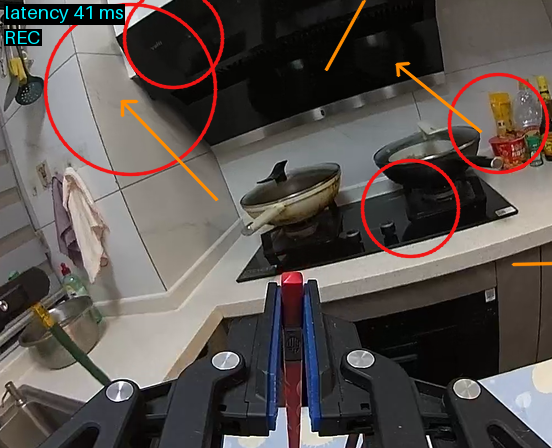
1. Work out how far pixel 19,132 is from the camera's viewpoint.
~34 inches
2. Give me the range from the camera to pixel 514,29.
~34 inches
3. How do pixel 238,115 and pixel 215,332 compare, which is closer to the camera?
pixel 215,332
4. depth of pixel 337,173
~38 inches
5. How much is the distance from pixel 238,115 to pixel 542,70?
~45 inches
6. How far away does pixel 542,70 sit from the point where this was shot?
~35 inches
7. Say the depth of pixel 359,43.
~36 inches
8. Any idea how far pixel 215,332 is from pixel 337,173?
~22 inches
